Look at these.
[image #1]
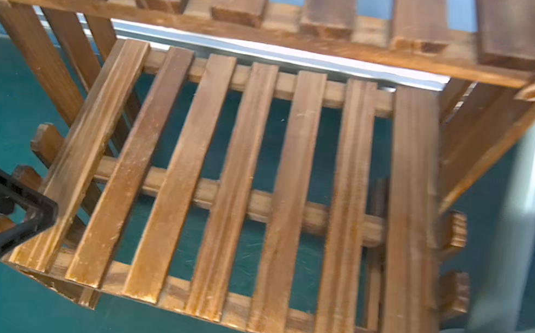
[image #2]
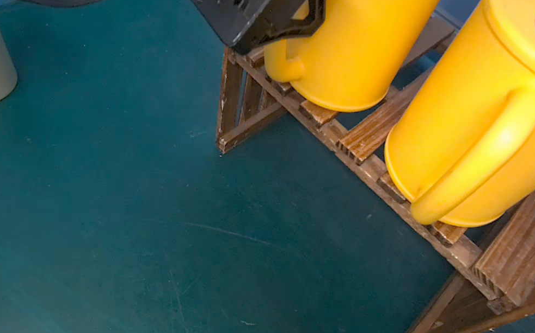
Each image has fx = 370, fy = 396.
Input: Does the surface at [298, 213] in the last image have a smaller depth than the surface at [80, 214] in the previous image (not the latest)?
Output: no
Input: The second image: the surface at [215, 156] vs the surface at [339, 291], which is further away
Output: surface at [215, 156]
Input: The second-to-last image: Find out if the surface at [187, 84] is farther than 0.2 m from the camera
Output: yes
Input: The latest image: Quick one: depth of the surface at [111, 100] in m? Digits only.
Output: 0.471
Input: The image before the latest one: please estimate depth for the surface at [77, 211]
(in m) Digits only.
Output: 0.246
